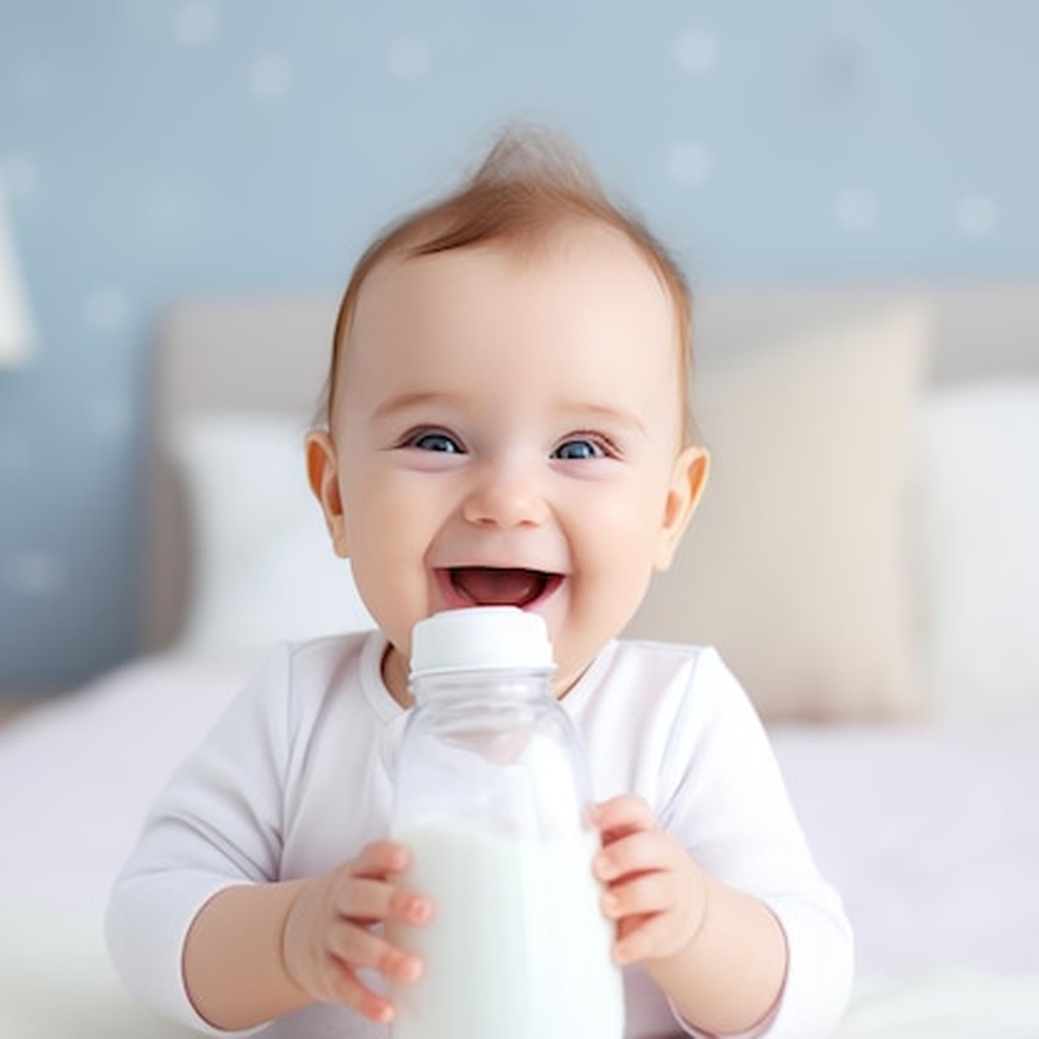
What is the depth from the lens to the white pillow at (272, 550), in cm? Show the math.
Opposite edges: (258, 413), (258, 653)
True size parallel to the image plane: about 32.3 cm
Size in the image = 653 - 413 = 240 px
Focal length: about 2020 px
Depth = focal length * true size / size in the image = 2020 * 32.3 / 240 = 271.9 cm
